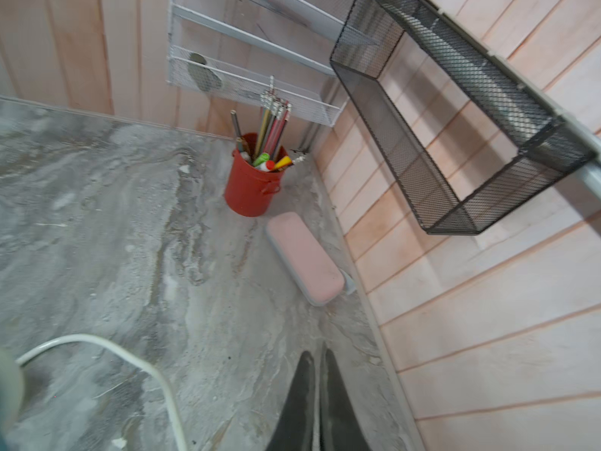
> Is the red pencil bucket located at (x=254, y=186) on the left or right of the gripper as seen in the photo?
left
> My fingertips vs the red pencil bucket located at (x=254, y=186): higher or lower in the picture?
lower
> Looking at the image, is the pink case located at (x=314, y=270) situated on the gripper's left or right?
left
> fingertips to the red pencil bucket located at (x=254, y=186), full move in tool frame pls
left 0.115 m, down 0.058 m, forward 0.350 m
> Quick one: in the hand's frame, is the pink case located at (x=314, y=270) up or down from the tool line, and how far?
down 0.180 m
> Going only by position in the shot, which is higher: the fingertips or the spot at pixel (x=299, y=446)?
the fingertips
